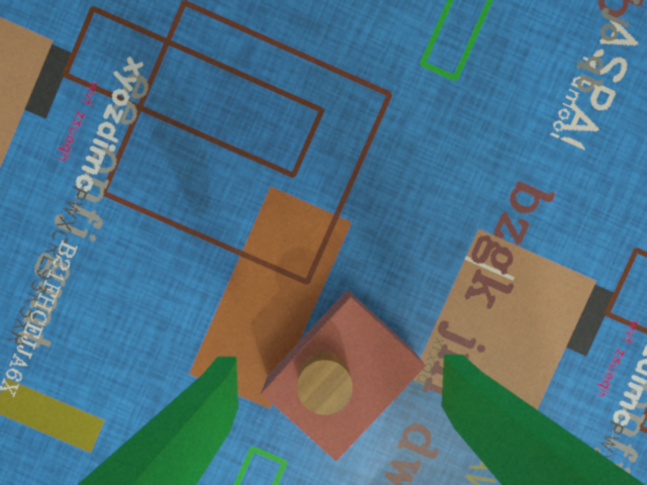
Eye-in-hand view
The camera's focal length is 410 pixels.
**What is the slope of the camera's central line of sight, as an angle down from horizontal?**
Roughly 88 degrees.

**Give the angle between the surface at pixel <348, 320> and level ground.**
Roughly 0 degrees.

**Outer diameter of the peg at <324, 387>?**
Roughly 0.027 m.

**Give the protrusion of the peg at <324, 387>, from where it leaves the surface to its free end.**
Roughly 0.014 m.

